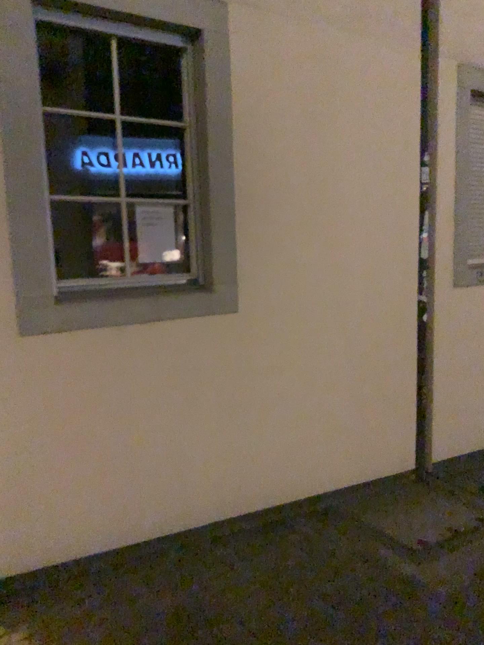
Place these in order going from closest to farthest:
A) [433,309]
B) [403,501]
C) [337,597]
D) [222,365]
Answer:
1. [337,597]
2. [222,365]
3. [403,501]
4. [433,309]

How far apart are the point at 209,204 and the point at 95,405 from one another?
3.71 ft

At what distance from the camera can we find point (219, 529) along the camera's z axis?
9.65 feet

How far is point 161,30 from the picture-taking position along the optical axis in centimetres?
258

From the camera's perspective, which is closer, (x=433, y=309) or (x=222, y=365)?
(x=222, y=365)

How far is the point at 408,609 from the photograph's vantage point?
2332 millimetres

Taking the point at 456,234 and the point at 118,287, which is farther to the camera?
the point at 456,234

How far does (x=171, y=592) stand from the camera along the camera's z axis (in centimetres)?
236

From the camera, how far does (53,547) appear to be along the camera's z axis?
2.42 metres

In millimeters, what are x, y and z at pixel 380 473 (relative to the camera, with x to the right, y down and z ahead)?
(955, 1082, 3689)

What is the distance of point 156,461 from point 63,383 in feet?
2.09

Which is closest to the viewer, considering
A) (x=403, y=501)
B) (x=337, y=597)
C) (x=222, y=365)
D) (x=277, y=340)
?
(x=337, y=597)

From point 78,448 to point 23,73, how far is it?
162 centimetres

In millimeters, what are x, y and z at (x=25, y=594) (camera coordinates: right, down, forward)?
(-917, 1188, 2295)

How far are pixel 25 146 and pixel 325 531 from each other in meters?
2.46

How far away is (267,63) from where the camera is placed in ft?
9.35

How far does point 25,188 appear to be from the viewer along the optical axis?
2.22m

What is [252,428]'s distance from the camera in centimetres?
301

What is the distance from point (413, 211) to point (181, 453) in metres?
2.22

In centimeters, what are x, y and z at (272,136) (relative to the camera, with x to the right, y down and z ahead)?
(17, -97, 292)

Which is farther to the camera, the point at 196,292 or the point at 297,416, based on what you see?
the point at 297,416

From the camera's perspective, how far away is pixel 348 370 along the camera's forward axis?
3.40m

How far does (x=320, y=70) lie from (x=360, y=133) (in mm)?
455
